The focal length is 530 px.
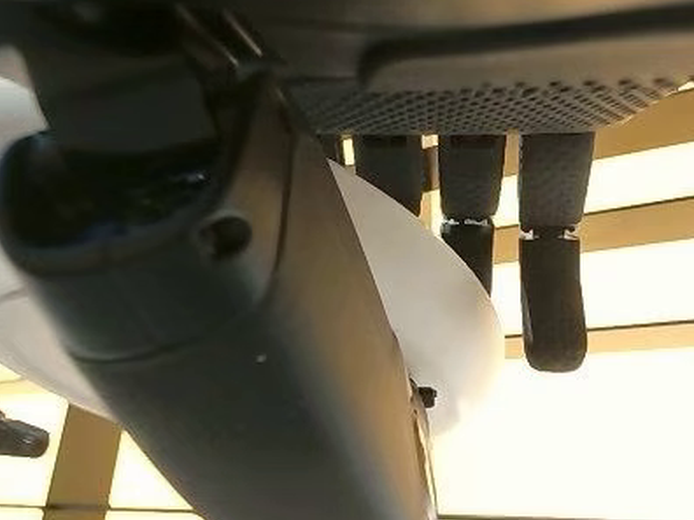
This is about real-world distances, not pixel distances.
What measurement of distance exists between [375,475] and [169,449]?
0.03 m

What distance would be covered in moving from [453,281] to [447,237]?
0.101ft

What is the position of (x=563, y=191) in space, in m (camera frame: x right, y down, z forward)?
(0.054, -0.017, 0.131)

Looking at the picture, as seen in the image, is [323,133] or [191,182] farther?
[323,133]

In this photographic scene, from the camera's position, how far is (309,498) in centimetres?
7.2

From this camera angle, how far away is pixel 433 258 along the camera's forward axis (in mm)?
120

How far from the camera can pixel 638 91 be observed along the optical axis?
0.07 metres

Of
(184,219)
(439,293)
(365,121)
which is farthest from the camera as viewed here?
(439,293)

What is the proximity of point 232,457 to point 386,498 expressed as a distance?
0.092 ft

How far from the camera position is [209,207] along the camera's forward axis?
49mm

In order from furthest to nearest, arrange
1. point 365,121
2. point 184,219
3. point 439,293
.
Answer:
point 439,293 → point 365,121 → point 184,219

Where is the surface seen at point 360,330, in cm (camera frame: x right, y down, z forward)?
(0.2, 0.9, 7.1)

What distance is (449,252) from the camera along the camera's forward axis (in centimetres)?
12.3

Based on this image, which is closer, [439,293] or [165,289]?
[165,289]

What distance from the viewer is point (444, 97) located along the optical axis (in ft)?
0.23

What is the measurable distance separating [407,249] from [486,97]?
0.05 meters

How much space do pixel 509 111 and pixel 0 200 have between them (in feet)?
0.20

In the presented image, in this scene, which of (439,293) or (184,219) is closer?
(184,219)

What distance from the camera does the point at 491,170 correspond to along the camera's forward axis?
14.9 centimetres

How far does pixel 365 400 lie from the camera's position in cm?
7.1

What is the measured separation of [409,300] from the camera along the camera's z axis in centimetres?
12.0

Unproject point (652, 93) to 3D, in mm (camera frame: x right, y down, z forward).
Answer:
(40, -22, 68)

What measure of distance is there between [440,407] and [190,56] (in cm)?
12.1
